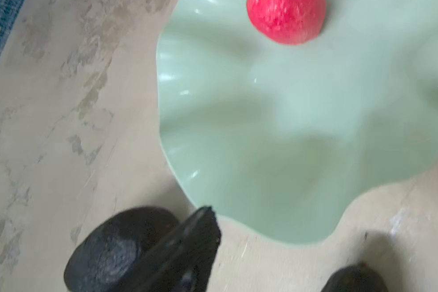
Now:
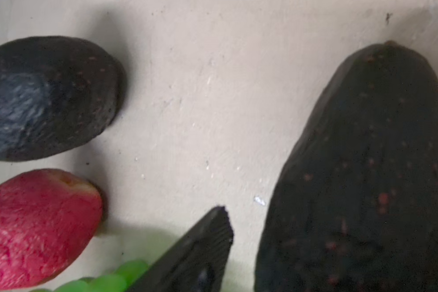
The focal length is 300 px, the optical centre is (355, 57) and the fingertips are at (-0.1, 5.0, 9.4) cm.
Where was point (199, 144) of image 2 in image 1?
out of view
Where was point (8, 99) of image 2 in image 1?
[115, 259]
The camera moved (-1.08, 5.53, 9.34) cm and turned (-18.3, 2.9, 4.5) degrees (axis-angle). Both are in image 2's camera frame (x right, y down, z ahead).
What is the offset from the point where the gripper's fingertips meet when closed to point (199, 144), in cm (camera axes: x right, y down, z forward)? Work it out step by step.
Match in image 1: out of view, so can't triangulate
Depth by eye ~ 15.8 cm
Right of the camera ~ -8.3 cm
Down from the camera ~ 4.3 cm
From the fingertips = (right, down, depth) - fingertips = (-8.3, 4.3, 15.8) - (-0.1, 5.0, 9.4) = (-8.2, -0.7, 6.4) cm
Between the fingers? no
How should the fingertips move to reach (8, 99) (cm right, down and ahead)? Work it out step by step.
Match in image 1: (115, 259)
Lens distortion: small
With the camera's turn undone = (115, 259) rotated by (18.3, -2.9, -4.5) degrees = (140, 161)
Disparity in x = 140 - 8 = 132 px
Pixels from centre = 140 - 355 = -215 px
Depth = (focal length * move right - pixels from centre * move ahead) / disparity = (300 * (-1.08) - (-215) * 9.34) / 132 = (-324 - (-2008.1)) / 132 = 1684.1 / 132 = 12.8 cm
Right of the camera = (x - centre x) * depth / focal length = (8 - 355) * 12.8 / 300 = -14.8 cm
Down from the camera = (y - centre y) * depth / focal length = (99 - 57) * 12.8 / 300 = 1.8 cm
From the fingertips = (right, down, depth) - fingertips = (-14.8, 1.8, 12.8) - (-0.1, 5.0, 9.4) = (-14.7, -3.2, 3.4) cm
Between the fingers? no
